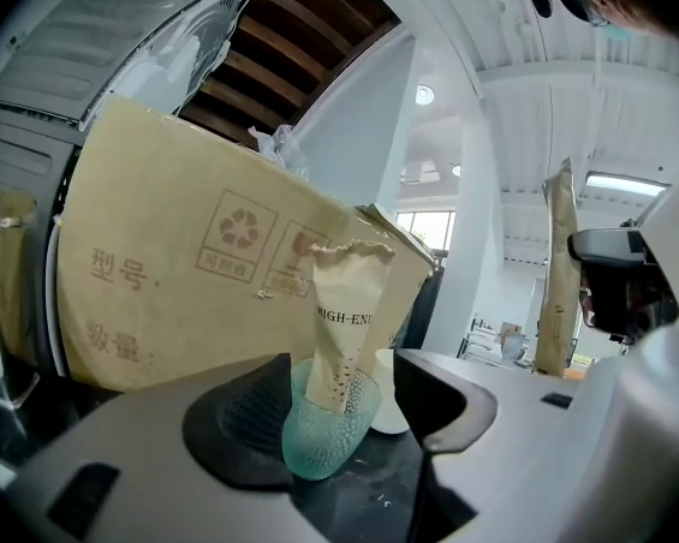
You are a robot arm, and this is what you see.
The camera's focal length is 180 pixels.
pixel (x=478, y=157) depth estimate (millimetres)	1090
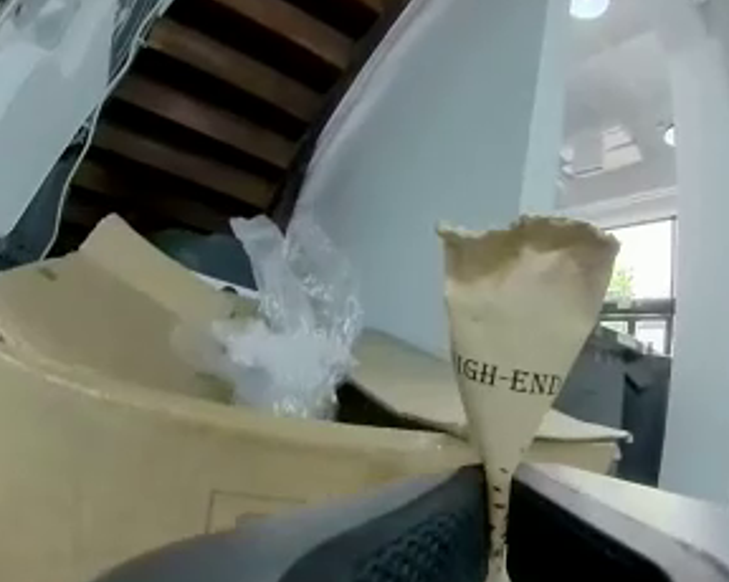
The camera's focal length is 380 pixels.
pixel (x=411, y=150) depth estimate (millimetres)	1114
